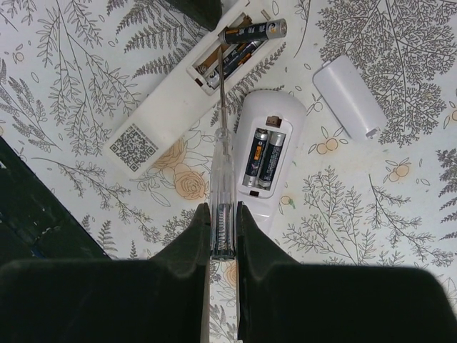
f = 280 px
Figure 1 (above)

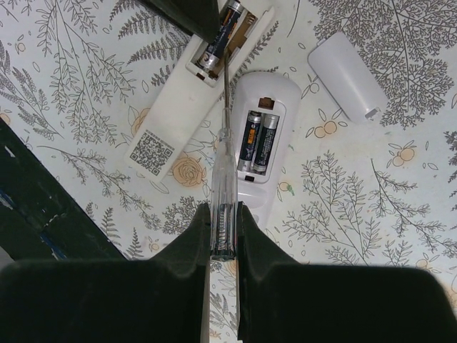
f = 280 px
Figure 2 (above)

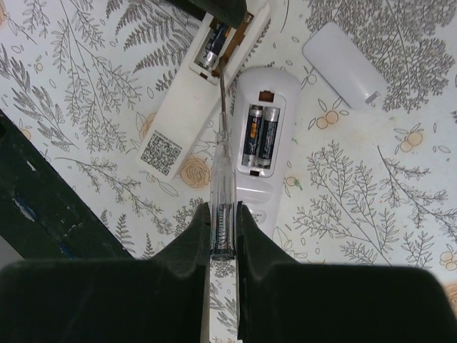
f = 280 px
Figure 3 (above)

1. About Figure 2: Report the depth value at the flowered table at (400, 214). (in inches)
8.9 in from the camera.
